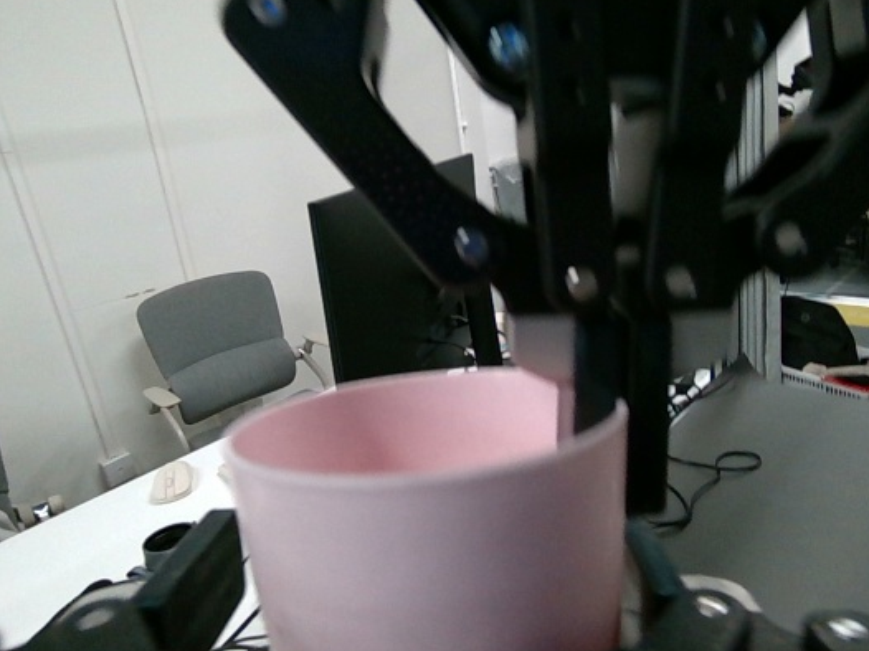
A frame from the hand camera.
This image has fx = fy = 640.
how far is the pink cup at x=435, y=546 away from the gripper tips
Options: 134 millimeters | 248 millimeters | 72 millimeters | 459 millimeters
72 millimeters
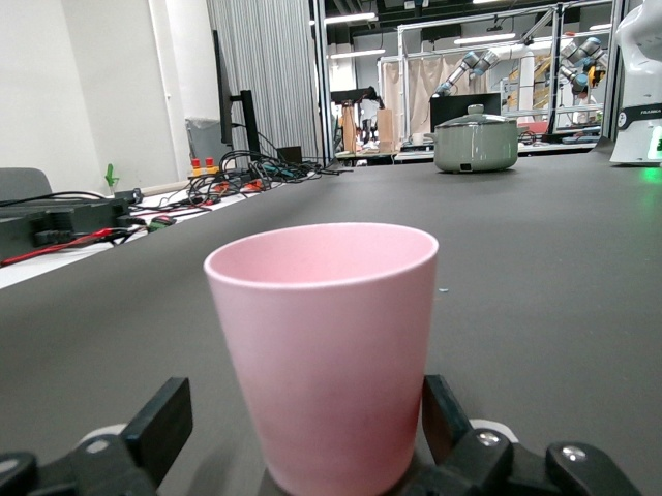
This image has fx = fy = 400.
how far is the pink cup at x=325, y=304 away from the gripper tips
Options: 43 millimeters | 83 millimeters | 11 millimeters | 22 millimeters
83 millimeters
